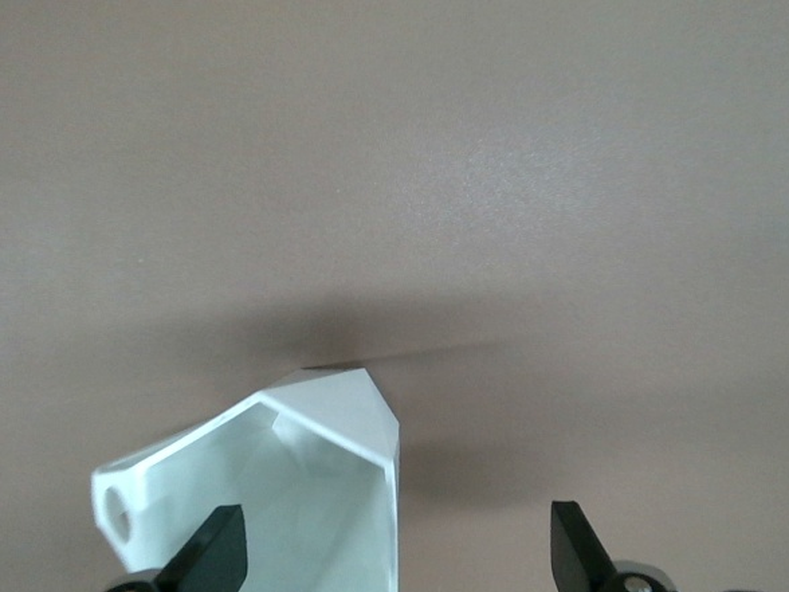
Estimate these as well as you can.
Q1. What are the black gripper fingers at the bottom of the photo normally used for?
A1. gripping and picking up objects

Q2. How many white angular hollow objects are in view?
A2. one

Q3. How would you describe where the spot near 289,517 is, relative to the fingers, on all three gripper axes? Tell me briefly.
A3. Estimate: 50 mm left, 29 mm down and 54 mm forward.

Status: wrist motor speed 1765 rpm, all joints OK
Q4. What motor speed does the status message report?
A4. The status message reports a wrist motor speed of 1765 rpm.

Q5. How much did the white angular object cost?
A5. The photo can't show what it cost, so I can't tell.

